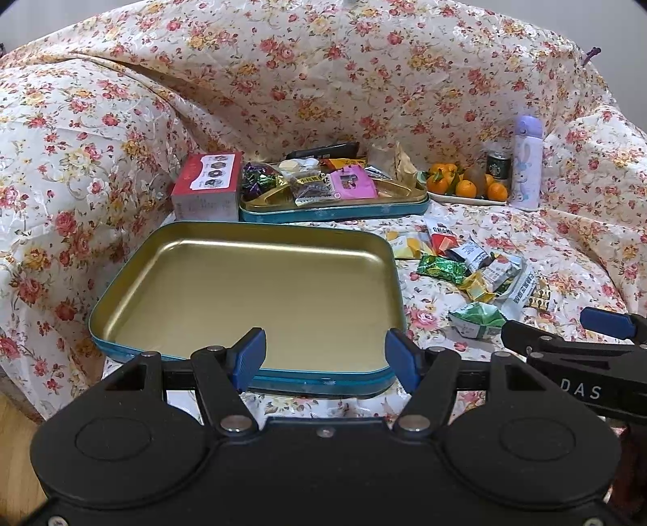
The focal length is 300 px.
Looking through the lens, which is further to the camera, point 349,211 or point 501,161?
point 501,161

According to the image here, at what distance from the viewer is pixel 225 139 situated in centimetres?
50.9

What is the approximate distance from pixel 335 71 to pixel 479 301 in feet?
1.39

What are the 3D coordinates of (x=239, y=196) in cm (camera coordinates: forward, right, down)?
(42.8, -13.0, -10.0)

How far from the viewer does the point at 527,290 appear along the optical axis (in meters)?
0.29

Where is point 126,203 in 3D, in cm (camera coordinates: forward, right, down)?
(32.5, -26.1, -7.9)

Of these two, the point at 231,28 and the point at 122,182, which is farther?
the point at 231,28

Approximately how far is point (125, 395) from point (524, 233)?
0.56m

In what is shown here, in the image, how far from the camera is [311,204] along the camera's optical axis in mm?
431

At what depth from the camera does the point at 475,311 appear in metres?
0.27

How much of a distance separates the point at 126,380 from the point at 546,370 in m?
0.17

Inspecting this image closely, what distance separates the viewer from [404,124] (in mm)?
535

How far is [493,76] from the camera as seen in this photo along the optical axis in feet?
1.44

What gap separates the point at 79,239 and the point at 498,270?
0.48 meters

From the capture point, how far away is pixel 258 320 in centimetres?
29.6

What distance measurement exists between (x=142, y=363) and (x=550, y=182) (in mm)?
709

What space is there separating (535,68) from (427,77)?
25.4 cm

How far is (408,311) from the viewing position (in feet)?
1.02

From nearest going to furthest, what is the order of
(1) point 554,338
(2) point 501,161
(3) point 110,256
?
1. (1) point 554,338
2. (3) point 110,256
3. (2) point 501,161

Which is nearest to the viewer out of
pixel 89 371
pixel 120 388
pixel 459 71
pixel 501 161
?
pixel 120 388

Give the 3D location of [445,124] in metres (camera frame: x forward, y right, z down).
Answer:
(0.529, 0.238, -0.281)

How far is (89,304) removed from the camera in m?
0.26

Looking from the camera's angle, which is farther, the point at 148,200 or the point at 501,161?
the point at 501,161
